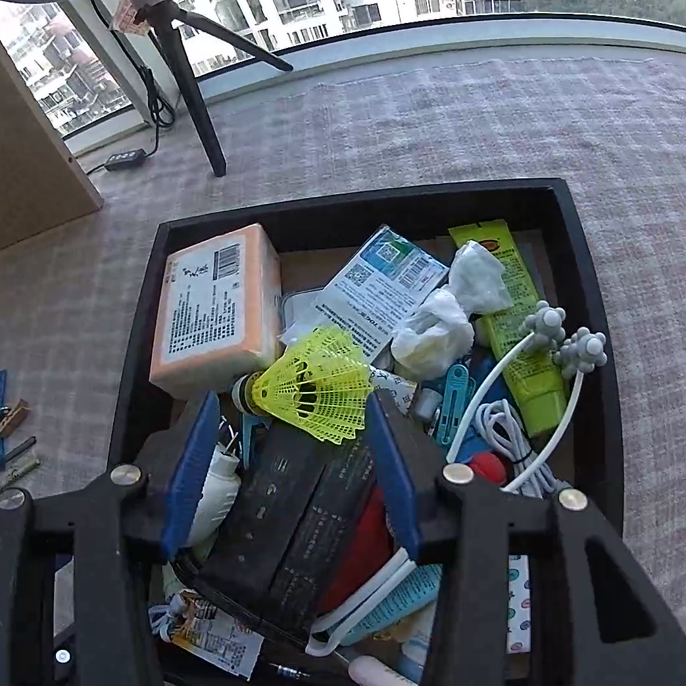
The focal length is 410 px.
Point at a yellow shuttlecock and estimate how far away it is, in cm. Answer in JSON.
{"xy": [316, 389], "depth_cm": 21.2}
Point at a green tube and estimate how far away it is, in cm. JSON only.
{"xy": [532, 377], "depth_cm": 19.4}
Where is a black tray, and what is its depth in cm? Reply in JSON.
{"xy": [536, 202], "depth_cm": 24.4}
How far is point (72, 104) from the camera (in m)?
0.494
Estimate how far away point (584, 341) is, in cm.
16.1
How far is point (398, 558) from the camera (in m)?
0.166
